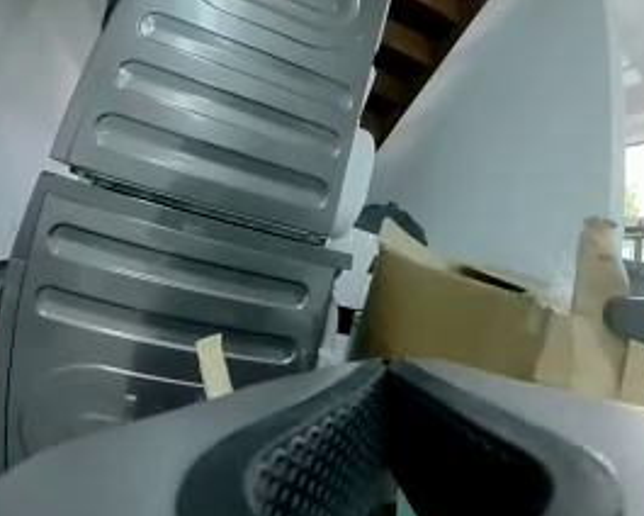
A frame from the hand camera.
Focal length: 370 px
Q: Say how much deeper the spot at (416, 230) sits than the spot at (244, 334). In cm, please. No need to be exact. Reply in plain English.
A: The spot at (416, 230) is farther by 83 centimetres.
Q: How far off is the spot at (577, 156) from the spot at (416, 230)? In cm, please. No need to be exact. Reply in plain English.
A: roughly 66 centimetres
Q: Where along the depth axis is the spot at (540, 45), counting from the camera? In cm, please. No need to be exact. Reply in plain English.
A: About 117 centimetres.
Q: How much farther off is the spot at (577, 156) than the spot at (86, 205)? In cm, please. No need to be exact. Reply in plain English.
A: Just about 48 centimetres.
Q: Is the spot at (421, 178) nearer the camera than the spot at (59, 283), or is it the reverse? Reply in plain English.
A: Should be the spot at (59, 283).
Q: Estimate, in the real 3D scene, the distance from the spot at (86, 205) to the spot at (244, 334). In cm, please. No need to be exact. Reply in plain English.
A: Just about 31 centimetres.
